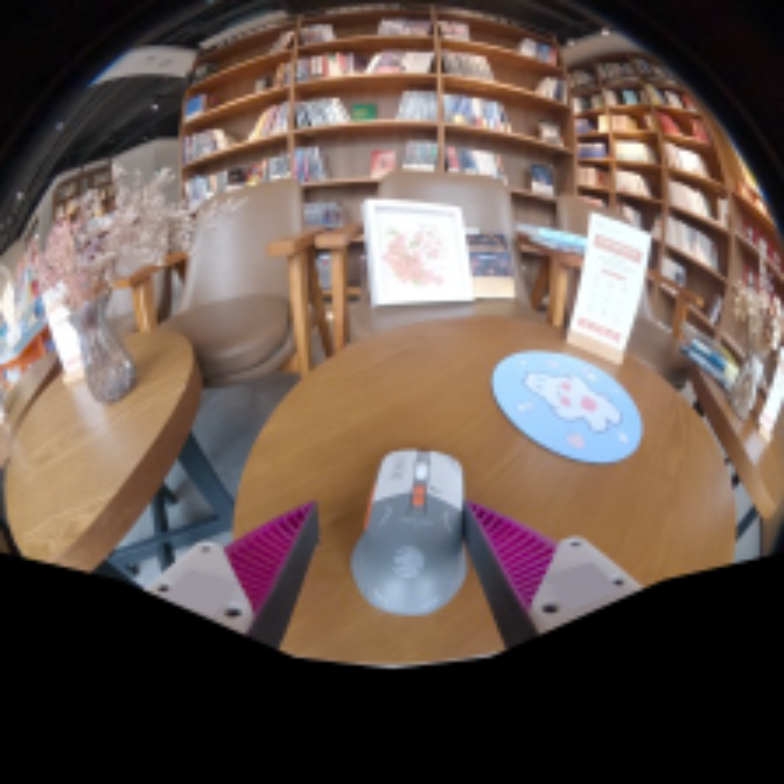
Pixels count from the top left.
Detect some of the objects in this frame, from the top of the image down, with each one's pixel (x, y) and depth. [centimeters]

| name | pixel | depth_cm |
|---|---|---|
| book | [383, 162] | 154.0 |
| book | [540, 180] | 144.5 |
| brown leather armchair | [484, 204] | 83.8 |
| white picture frame | [418, 253] | 75.4 |
| book | [491, 267] | 83.1 |
| white desk calendar | [614, 271] | 33.3 |
| brown leather armchair | [250, 292] | 92.0 |
| round blue mouse pad | [565, 404] | 30.8 |

